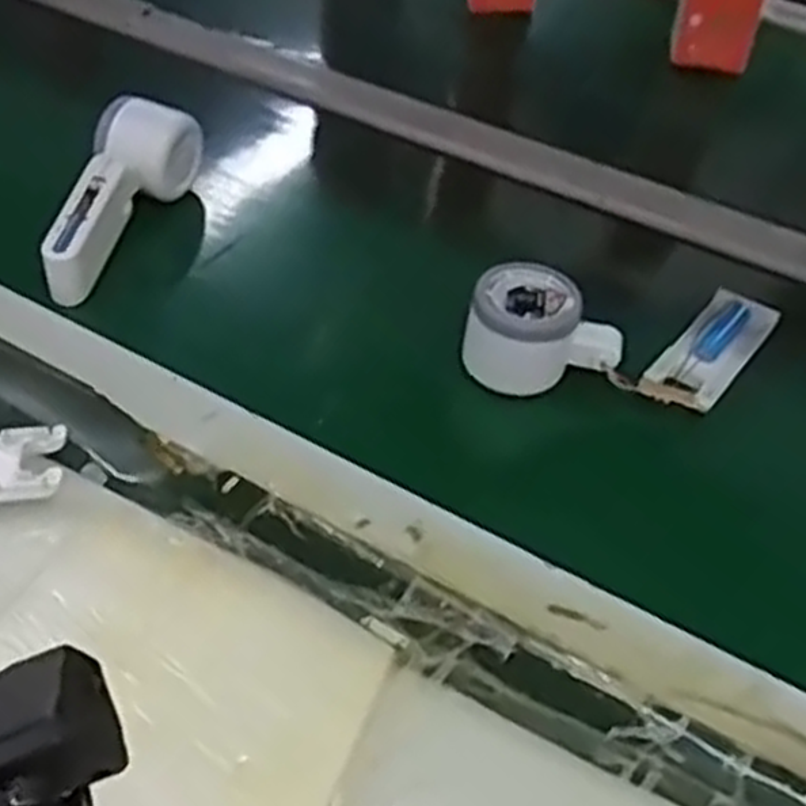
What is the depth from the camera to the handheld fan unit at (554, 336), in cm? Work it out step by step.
Edges: (465, 319), (750, 359)
Actual size across the view ≈ 16.5 cm
Size in pixels = sqrt((750 - 465)^2 + (359 - 319)^2) = 288 px
Focal length ≈ 1050 px
Distance from the camera = focal length * actual size / size in pixels = 1050 * 16.5 / 288 = 60.2 cm
